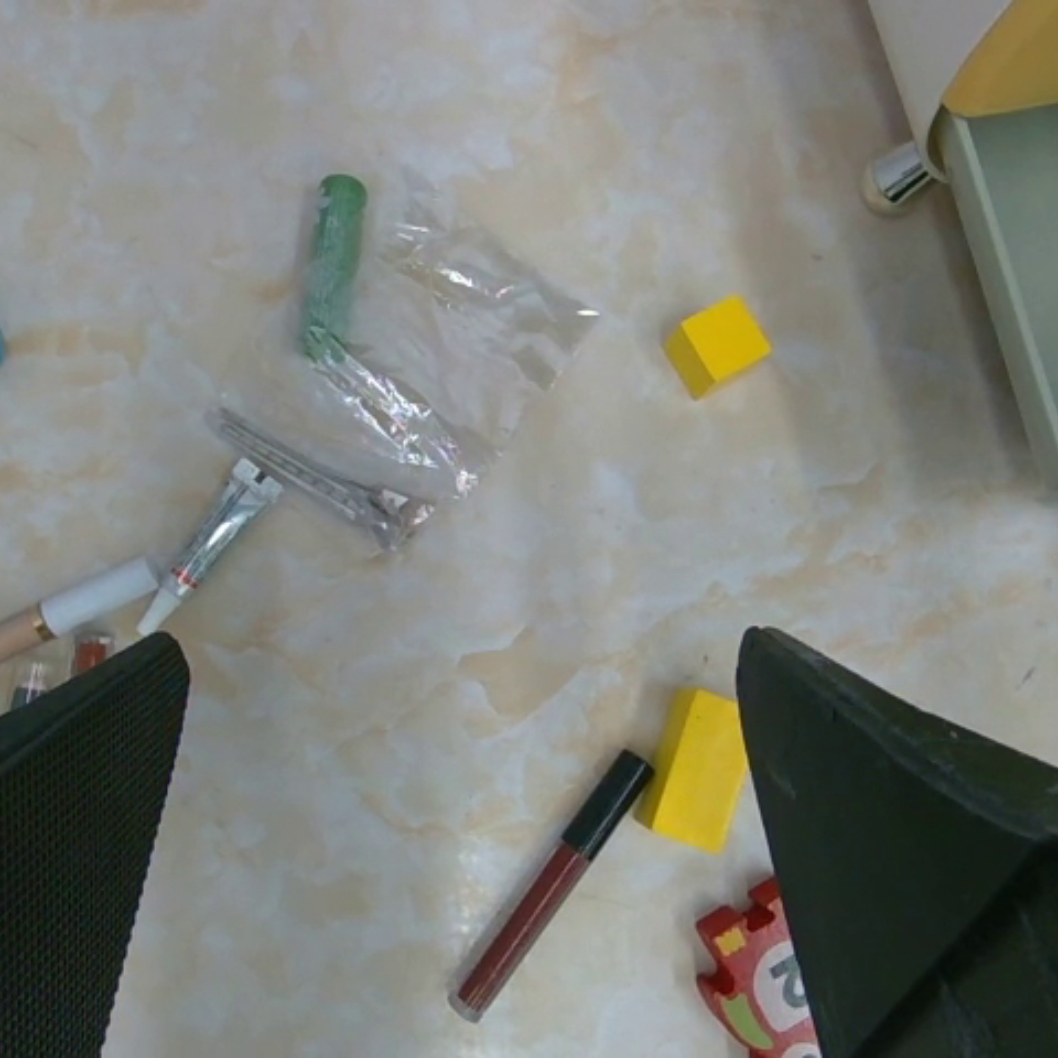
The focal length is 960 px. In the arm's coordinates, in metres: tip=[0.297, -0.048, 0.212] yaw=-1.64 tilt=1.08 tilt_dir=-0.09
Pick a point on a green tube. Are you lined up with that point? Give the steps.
Green tube: at (344, 192)
Where the gripper would land if lowered straight down: (436, 698)
Offset right in the picture ≈ -0.036 m
Offset up in the picture ≈ 0.182 m
Picture right, in the arm's axes = (cos(yaw), sin(yaw)) = (cos(-1.64), sin(-1.64)) = (-0.069, -0.998)
Picture up, in the arm's axes = (-sin(yaw), cos(yaw)) = (0.998, -0.069)
Move = offset right × picture right + offset up × picture up = -0.036 × (-0.069, -0.998) + 0.182 × (0.998, -0.069) = (0.184, 0.023) m
Goal = tip + move = (0.297, -0.048) + (0.184, 0.023) = (0.481, -0.025) m
Distance to move = √(0.184² + 0.023²) = 0.185 m
Lined up (within 0.02 m)? 0.185 ≥ 0.02, so no
